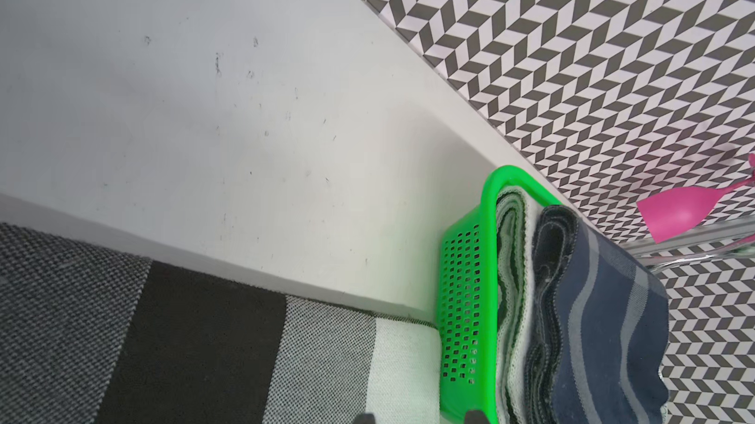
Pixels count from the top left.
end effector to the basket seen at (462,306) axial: 0.168 m.
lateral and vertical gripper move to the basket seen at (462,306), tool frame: Right by 0.067 m, then down by 0.102 m.
